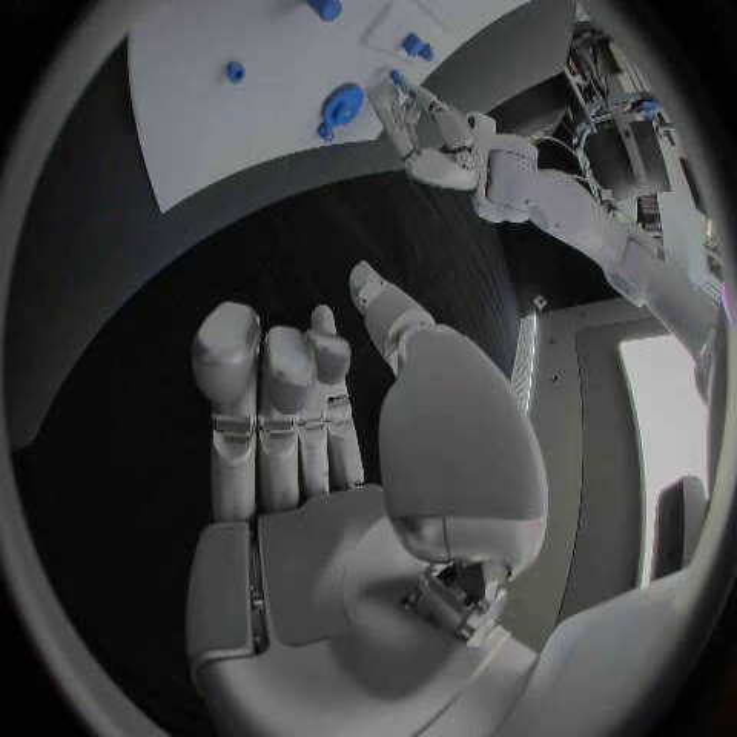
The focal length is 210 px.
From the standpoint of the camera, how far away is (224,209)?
0.802 feet

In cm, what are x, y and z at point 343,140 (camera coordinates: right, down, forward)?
(-3.2, -31.9, 27.9)

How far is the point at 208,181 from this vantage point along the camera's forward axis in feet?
0.566

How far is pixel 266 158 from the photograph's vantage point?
21.3 centimetres

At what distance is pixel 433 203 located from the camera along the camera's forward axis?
1221 mm

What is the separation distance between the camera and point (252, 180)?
236 mm

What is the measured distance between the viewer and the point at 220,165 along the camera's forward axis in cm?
16.4

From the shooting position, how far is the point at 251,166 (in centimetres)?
20.8

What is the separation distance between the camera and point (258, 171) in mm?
228

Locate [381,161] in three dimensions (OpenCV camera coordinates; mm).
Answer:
(55, -451, 461)

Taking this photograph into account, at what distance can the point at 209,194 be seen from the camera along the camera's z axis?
19.3 centimetres
